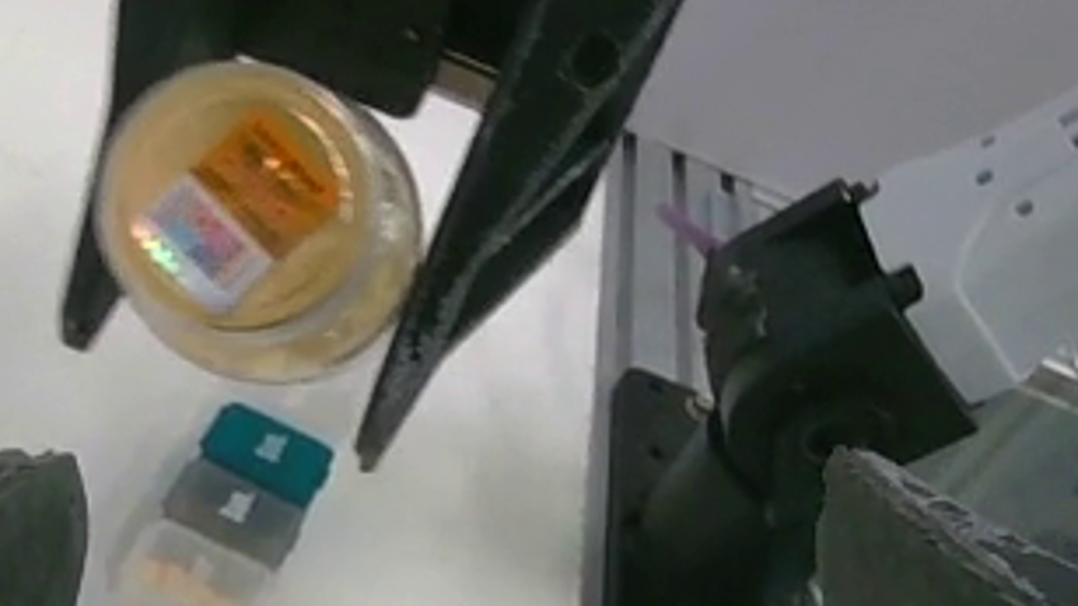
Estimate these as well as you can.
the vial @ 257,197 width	52 mm
